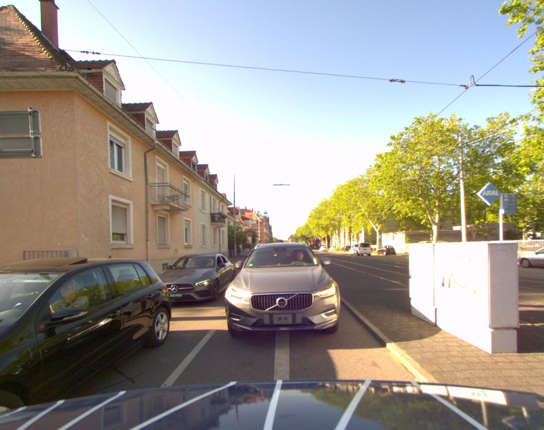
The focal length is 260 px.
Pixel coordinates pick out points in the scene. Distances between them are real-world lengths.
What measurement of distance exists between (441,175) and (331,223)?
43.3m

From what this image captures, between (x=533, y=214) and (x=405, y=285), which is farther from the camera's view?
(x=533, y=214)

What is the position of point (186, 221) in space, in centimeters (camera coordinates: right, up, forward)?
(-644, -54, 2027)

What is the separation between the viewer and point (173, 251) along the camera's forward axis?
57.2 ft

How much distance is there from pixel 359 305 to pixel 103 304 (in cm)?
564

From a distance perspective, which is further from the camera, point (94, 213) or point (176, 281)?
point (94, 213)

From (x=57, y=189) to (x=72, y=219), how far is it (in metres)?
1.15

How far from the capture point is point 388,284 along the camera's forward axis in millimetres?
9514

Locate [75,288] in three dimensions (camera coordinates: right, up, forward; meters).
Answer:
(-2.23, -0.84, 2.97)

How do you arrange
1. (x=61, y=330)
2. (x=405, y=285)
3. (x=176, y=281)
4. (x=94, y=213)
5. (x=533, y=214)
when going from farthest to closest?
(x=533, y=214)
(x=94, y=213)
(x=405, y=285)
(x=176, y=281)
(x=61, y=330)

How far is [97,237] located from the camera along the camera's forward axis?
10530mm

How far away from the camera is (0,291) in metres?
2.59

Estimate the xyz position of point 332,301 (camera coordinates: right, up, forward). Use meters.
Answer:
(0.97, -1.38, 3.99)

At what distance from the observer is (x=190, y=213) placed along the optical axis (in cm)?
2122

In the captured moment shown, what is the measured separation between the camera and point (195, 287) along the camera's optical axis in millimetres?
6927

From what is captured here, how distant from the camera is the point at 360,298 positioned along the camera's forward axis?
24.0ft

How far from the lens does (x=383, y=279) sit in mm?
11120

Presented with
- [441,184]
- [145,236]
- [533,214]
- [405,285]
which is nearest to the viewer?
[405,285]

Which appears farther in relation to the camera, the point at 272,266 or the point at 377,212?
the point at 377,212

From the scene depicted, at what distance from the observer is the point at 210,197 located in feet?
89.2

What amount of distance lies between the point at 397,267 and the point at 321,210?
62623mm

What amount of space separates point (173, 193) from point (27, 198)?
6.76 m

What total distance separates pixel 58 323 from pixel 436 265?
521cm
